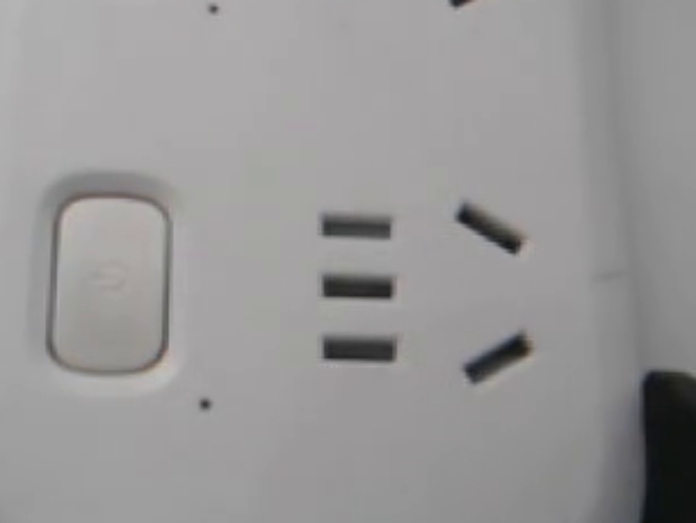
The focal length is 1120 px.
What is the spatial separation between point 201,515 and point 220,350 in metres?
0.015

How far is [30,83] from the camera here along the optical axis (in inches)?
4.35

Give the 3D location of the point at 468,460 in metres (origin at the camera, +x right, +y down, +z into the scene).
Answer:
(0.011, 0.019, 0.109)

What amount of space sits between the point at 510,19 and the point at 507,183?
19 millimetres

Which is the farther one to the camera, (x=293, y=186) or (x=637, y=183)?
(x=637, y=183)

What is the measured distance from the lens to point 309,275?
4.35 inches

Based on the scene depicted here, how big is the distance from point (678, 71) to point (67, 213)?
9.3 centimetres

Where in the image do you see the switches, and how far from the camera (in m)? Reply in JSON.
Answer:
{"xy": [112, 282], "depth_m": 0.107}

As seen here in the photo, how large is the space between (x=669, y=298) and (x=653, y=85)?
0.099 feet

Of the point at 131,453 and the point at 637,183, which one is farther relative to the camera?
the point at 637,183

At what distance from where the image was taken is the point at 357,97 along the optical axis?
0.117 m

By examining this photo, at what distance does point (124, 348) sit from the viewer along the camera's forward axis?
10.5cm

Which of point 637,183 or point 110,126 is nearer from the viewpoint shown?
point 110,126

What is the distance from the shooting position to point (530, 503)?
11.0 cm

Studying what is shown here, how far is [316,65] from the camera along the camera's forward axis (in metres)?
0.117

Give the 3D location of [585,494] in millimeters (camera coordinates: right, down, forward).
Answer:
(23, 22, 111)

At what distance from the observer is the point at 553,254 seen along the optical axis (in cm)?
11.7

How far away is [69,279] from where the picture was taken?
4.18 inches
